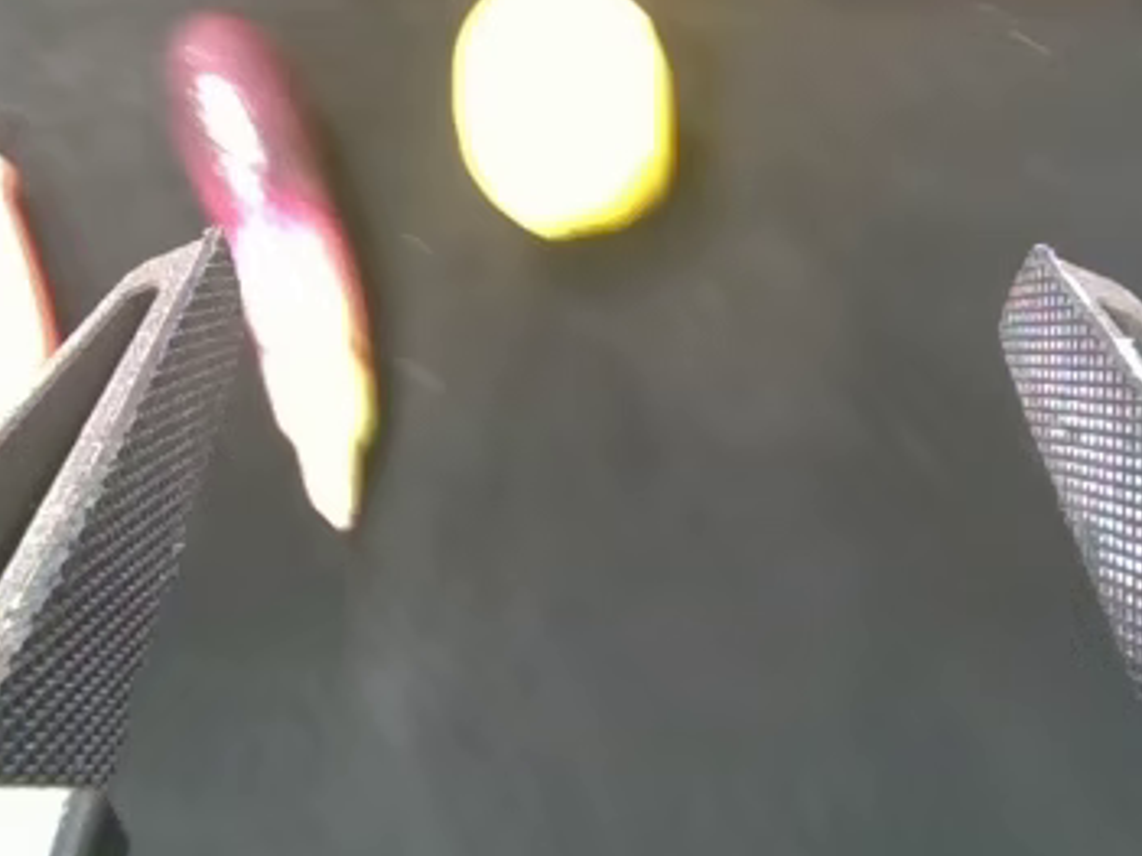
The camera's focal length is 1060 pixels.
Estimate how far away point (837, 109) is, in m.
0.346
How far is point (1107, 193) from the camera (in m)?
0.320
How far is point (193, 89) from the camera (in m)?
0.338
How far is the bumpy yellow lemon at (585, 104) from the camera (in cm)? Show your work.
Physical size ≈ 6.4 cm
Edge pixels: (457, 104), (671, 104)
Size in pixels = 671 - 457 = 214 px
Depth = focal length · physical size / size in pixels = 1060 · 6.4 / 214 = 31.7 cm
